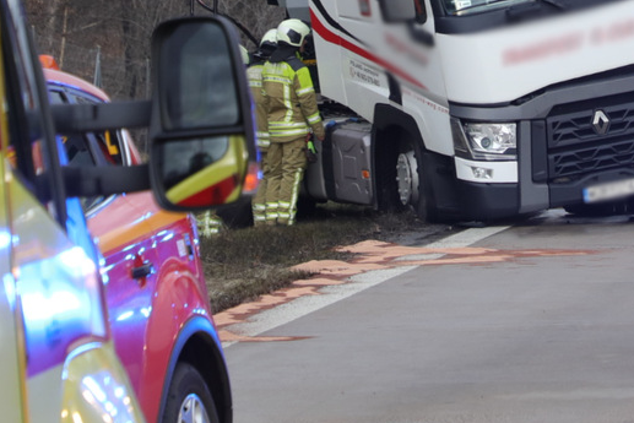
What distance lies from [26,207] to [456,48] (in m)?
0.87

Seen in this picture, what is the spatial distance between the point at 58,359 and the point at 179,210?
0.81 meters

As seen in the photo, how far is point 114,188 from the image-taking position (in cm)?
754

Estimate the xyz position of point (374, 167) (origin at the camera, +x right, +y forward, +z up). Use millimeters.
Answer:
(552, 37820, 423)

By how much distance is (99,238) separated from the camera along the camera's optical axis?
11358mm

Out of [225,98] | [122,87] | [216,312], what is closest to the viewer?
[225,98]

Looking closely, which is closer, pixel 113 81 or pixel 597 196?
pixel 597 196

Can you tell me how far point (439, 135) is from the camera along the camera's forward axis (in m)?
14.7

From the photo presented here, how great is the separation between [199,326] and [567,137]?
9.12ft

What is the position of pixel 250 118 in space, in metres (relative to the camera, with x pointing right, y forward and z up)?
(-0.11, 6.81, 0.16)

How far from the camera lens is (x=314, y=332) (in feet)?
85.3

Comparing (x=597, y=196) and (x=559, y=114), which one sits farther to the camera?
(x=559, y=114)

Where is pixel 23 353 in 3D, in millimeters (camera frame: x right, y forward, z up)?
(-488, 6577, -237)

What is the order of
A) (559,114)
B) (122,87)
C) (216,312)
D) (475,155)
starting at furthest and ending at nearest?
(122,87) → (216,312) → (475,155) → (559,114)

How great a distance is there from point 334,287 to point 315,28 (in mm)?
7837

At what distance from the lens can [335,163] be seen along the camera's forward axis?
40503mm

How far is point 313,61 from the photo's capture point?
4032cm

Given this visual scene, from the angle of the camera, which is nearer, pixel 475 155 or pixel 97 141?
pixel 97 141

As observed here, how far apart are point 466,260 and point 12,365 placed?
27.8 meters

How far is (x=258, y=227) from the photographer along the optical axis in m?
40.9

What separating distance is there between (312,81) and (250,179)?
1302 inches

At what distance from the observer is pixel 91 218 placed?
1158cm

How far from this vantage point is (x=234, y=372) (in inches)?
897
